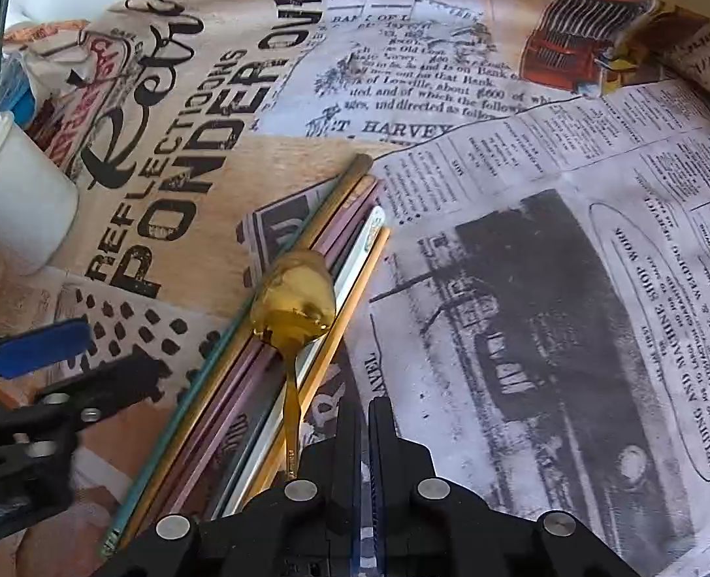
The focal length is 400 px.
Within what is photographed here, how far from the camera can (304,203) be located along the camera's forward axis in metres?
0.194

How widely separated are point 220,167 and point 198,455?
15.7 centimetres

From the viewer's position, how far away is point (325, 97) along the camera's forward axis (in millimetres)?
227

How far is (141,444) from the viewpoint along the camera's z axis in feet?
0.515

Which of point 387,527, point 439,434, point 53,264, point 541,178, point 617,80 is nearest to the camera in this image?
point 387,527

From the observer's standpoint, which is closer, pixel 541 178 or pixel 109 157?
pixel 541 178

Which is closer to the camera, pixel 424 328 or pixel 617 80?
pixel 424 328

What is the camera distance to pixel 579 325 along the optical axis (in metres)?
0.141

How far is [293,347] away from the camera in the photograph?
0.488 ft

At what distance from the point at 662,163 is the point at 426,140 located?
135mm

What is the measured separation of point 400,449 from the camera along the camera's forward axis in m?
0.090

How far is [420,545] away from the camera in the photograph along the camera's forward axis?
6.4 cm

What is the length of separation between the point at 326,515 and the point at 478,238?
0.421ft

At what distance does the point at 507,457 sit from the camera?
0.128m

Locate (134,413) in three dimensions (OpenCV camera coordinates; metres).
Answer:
(-0.105, 0.058, 0.165)

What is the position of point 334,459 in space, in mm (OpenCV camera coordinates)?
(-5, 39, 87)

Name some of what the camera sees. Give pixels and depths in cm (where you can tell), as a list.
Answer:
- white cup [6, 202]
- gold spoon [294, 302]: 14.8 cm
- blue dish [21, 106]
